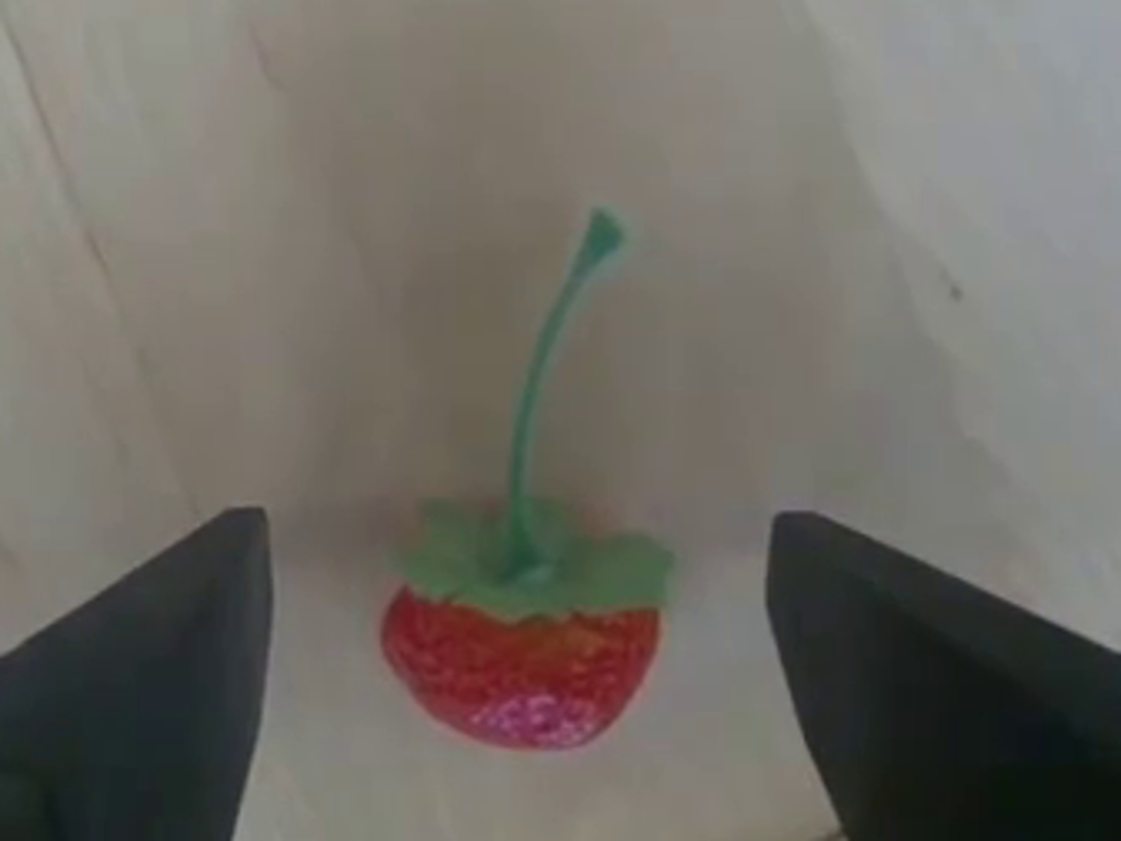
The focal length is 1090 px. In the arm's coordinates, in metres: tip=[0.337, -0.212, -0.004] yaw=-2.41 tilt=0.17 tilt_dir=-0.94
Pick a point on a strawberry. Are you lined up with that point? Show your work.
Strawberry: pixel (518, 622)
Going straight down, the gripper lands at: (498, 563)
Offset right in the picture ≈ 0.001 m
Offset up in the picture ≈ -0.006 m
Picture right, in the arm's axes = (cos(yaw), sin(yaw)) = (cos(-2.41), sin(-2.41)) = (-0.744, -0.668)
Picture up, in the arm's axes = (-sin(yaw), cos(yaw)) = (0.668, -0.744)
Move = offset right × picture right + offset up × picture up = 0.001 × (-0.744, -0.668) + (-0.006) × (0.668, -0.744) = (-0.005, 0.004) m
Goal = tip + move = (0.337, -0.212) + (-0.005, 0.004) = (0.332, -0.208) m
Distance to move = √((-0.005)² + 0.004²) = 0.006 m
Lined up (within 0.02 m)? 0.006 < 0.02, so yes
